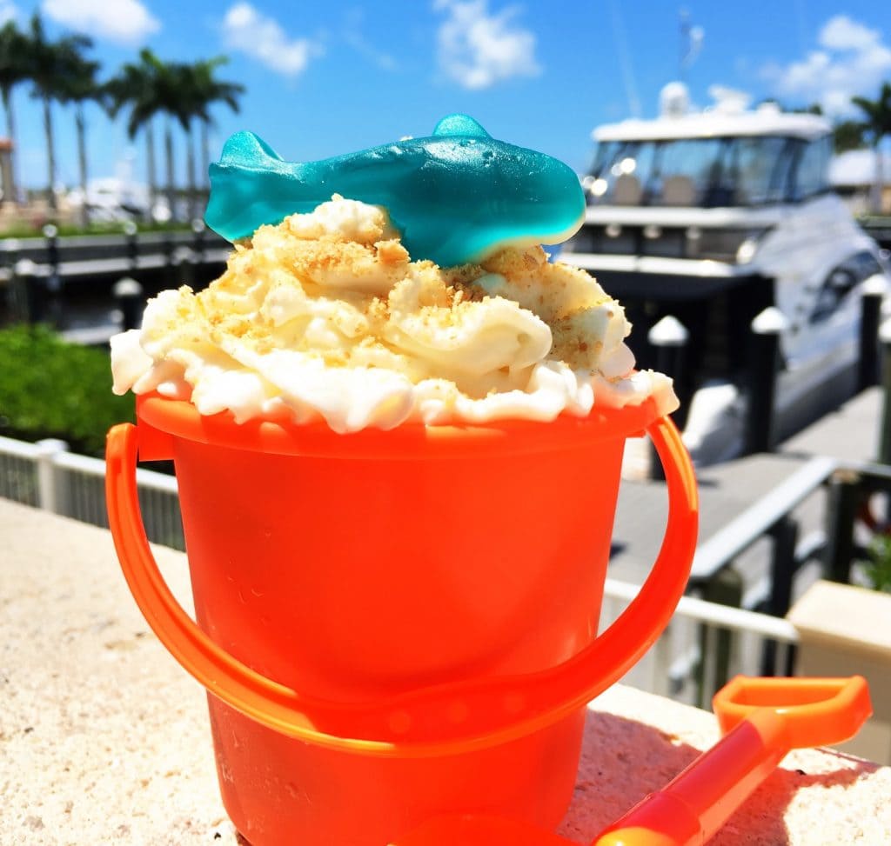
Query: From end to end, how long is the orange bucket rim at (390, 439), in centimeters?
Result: 7.7 cm or so.
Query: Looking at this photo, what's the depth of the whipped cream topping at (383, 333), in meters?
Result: The depth is 0.221 m.
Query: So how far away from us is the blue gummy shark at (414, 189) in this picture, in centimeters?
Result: Depth: 22.8 cm.
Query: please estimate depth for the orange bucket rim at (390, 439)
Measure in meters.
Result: Roughly 0.205 m from the viewpoint.
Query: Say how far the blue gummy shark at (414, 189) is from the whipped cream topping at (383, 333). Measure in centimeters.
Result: That's roughly 2.6 cm.
